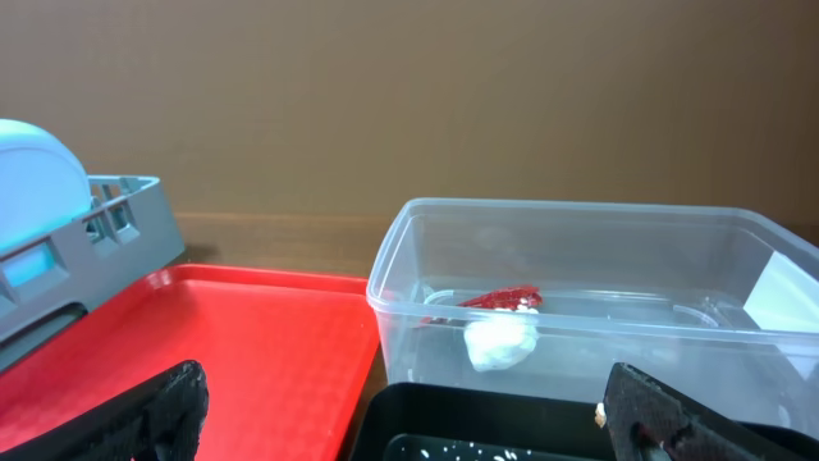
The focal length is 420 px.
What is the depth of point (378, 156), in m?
0.611
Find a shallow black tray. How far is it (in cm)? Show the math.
Position in the image: (430, 418)
Edges: (364, 421), (593, 421)
Size in pixels = 593 - 364 = 229 px
Real size ~ 14.6 cm
Distance = focal length * real size / size in pixels = 420 * 14.6 / 229 = 26.8 cm
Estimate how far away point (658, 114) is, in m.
0.530
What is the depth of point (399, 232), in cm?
36.0
